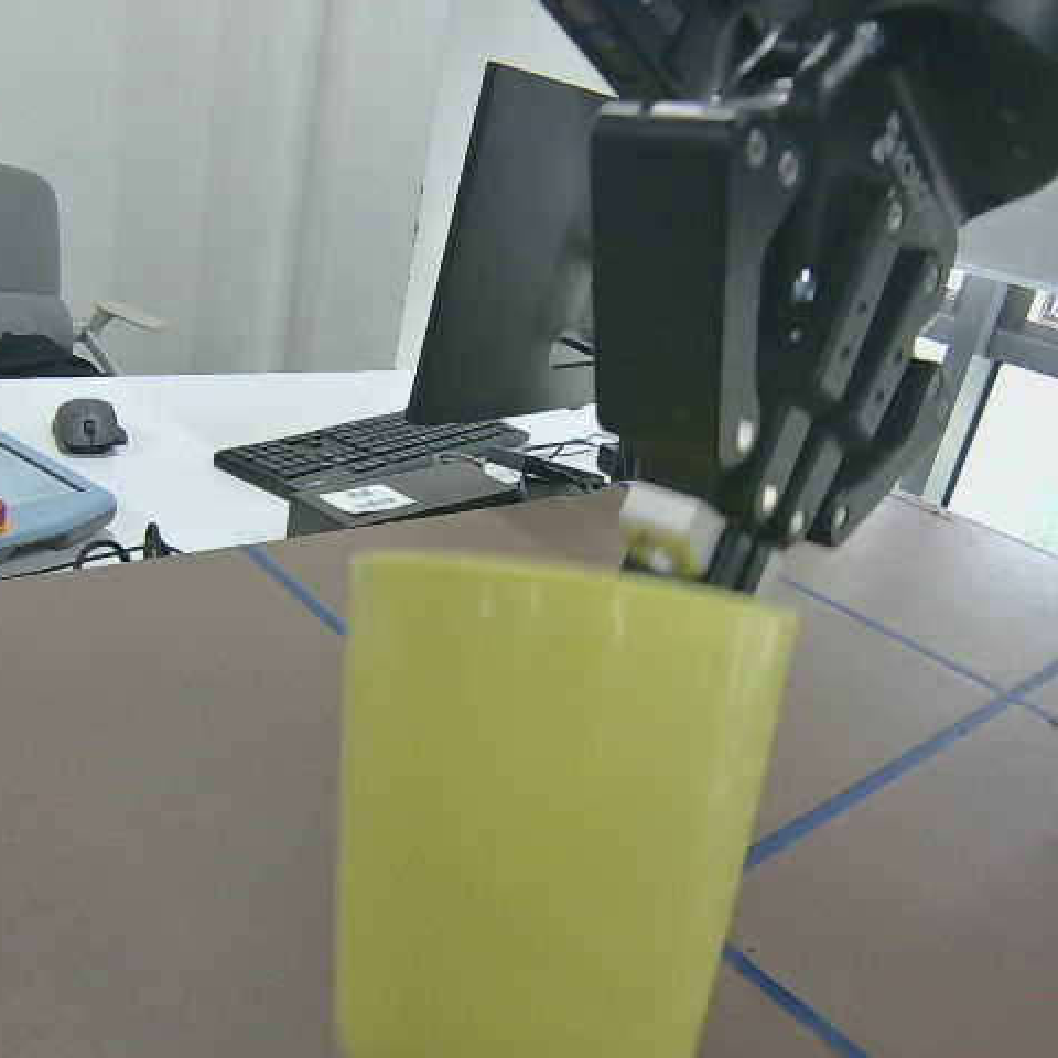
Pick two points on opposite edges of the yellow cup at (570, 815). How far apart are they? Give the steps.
Real span ≈ 6.7 cm
Opposite edges: (343, 803), (750, 825)
Span in the image = √((750 - 343)² + (825 - 803)²) = 408 px
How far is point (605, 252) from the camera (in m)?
0.171
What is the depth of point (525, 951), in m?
0.156
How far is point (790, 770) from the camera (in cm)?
59.3
